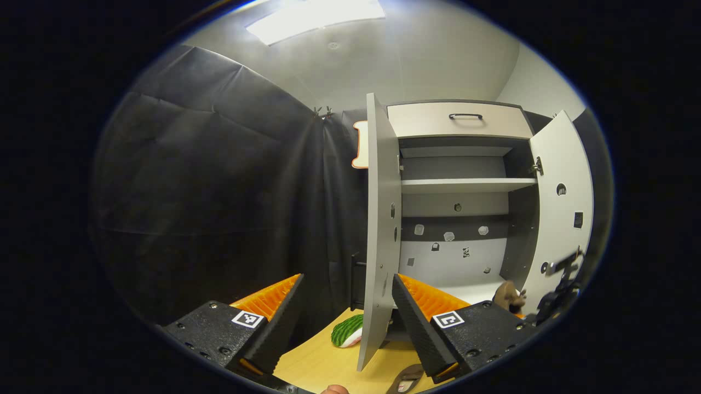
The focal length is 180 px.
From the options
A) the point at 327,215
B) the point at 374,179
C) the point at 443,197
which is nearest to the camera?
the point at 374,179

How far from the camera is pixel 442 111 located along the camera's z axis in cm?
44.3

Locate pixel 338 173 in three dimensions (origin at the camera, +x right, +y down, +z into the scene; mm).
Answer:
(-65, -164, 979)

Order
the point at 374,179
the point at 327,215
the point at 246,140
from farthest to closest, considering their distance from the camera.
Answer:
the point at 327,215, the point at 246,140, the point at 374,179

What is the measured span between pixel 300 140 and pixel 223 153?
0.447m

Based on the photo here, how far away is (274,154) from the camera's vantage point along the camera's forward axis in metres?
0.638

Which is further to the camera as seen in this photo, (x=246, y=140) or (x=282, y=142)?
(x=282, y=142)

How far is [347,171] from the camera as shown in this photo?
0.971m

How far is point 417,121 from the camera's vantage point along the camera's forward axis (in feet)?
1.573

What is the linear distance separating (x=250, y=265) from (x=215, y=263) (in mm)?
131

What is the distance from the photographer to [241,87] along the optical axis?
0.437 metres

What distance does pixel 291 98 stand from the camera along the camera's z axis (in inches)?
28.50

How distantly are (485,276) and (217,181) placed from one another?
1.117m

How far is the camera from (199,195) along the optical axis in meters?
0.340

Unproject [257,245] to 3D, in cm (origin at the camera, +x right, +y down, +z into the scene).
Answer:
(-31.0, 17.5, 51.0)

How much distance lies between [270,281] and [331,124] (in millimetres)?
1005

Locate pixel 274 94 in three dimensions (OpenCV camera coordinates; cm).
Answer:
(-34.7, -54.7, 61.4)

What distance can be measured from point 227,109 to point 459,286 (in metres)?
1.229

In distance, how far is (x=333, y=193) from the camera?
987mm

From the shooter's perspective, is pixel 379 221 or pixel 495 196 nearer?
pixel 379 221

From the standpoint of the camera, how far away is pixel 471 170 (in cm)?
61.4

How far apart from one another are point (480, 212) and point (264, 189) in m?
0.870

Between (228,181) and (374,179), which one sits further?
(228,181)
